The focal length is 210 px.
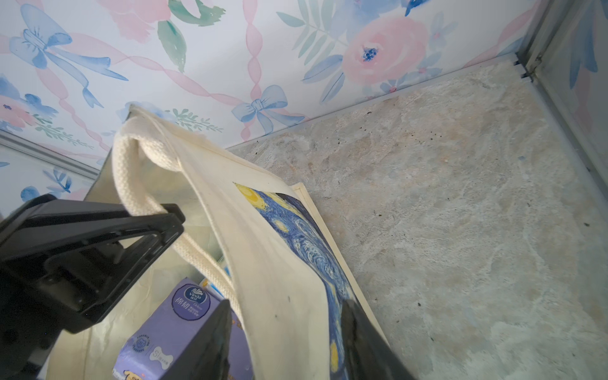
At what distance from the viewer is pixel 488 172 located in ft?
1.06

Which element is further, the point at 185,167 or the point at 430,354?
the point at 430,354

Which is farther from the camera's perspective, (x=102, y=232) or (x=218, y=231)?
(x=102, y=232)

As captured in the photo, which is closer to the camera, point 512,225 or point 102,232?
point 102,232

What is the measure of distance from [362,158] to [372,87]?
0.500ft

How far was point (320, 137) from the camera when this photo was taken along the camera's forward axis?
492 mm

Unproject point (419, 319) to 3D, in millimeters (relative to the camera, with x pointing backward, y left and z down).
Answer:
(-297, -180, 169)

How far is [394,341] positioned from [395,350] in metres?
0.01

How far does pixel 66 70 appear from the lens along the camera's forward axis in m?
0.44

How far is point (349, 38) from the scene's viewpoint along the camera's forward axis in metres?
0.38

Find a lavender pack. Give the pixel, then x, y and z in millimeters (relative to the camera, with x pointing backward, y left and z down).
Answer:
(178, 322), at (-228, 120, 132)

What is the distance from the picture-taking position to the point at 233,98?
1.604 ft

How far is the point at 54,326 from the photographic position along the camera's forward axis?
13.0cm

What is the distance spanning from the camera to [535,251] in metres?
0.27

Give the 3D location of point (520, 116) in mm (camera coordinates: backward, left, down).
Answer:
(-333, -361, -108)

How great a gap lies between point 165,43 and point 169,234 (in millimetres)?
399

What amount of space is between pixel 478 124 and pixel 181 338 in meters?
0.51

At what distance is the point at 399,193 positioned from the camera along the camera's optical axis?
37.0cm
